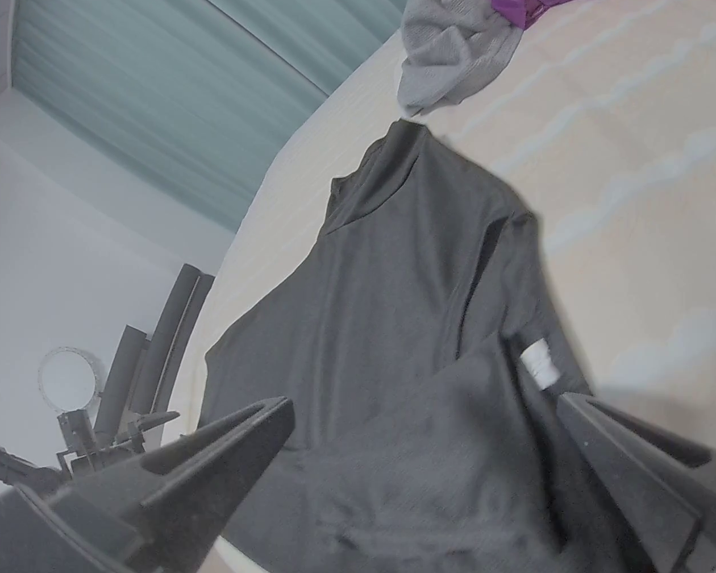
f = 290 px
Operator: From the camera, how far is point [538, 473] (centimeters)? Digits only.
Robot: 8.7
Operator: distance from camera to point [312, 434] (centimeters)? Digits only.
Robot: 21.7
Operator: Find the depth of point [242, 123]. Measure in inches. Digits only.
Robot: 66.8
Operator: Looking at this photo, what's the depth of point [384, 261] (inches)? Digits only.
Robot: 9.2
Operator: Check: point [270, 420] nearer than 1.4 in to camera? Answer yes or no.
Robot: no
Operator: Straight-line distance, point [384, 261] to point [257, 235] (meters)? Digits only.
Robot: 0.565
